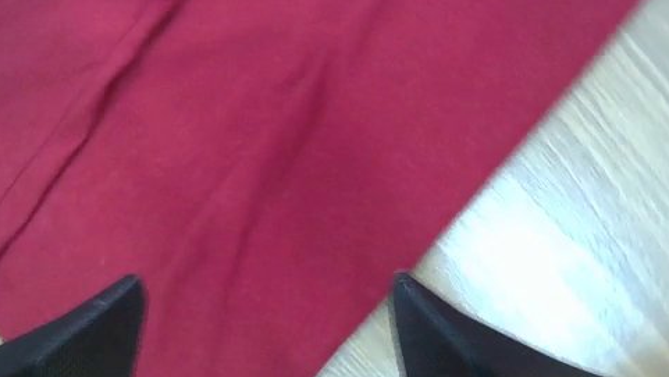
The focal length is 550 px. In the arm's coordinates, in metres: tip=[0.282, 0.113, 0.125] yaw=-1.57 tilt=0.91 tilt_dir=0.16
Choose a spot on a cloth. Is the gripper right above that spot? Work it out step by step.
Cloth: at (234, 92)
Going straight down, the gripper lands at: (320, 261)
Gap right in the image: about -0.041 m
Gap up in the image: about 0.082 m
Image right, in the arm's axes = (cos(yaw), sin(yaw)) = (cos(-1.57), sin(-1.57)) = (0.001, -1.000)
Image up, in the arm's axes = (-sin(yaw), cos(yaw)) = (1.000, 0.001)
Move = gap right * image right + gap up * image up = -0.041 * (0.001, -1.000) + 0.082 * (1.000, 0.001) = (0.082, 0.041) m
New position = tip + move = (0.282, 0.113) + (0.082, 0.041) = (0.364, 0.154) m
Distance to move = sqrt(0.082^2 + 0.041^2) = 0.092 m
Lined up (within 0.02 m)? 0.092 >= 0.02, so no
